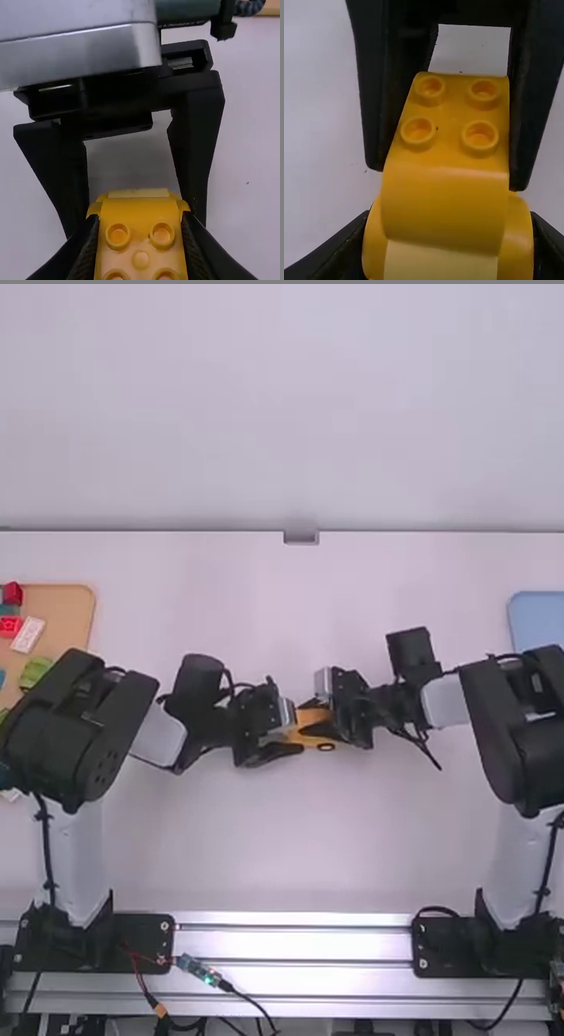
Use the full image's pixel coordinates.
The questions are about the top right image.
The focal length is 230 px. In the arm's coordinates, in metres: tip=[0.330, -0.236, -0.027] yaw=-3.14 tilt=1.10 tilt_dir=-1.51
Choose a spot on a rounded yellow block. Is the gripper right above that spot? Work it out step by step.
Rounded yellow block: at (445, 201)
Where the gripper would land: (445, 224)
Offset right in the image ≈ 0.004 m
Offset up in the image ≈ -0.006 m (measured in the arm's xy plane; from this camera angle, the point appears above the landing spot)
Image right, in the arm's axes = (cos(yaw), sin(yaw)) = (cos(-3.14), sin(-3.14)) = (-1.000, -0.002)
Image up, in the arm's axes = (-sin(yaw), cos(yaw)) = (0.002, -1.000)
Move = offset right × image right + offset up × image up = 0.004 × (-1.000, -0.002) + (-0.006) × (0.002, -1.000) = (-0.004, 0.006) m
Target = tip + move = (0.330, -0.236) + (-0.004, 0.006) = (0.326, -0.230) m
Length of the move = √((-0.004)² + 0.006²) = 0.007 m
Lined up (within 0.02 m)? 0.007 < 0.02, so yes
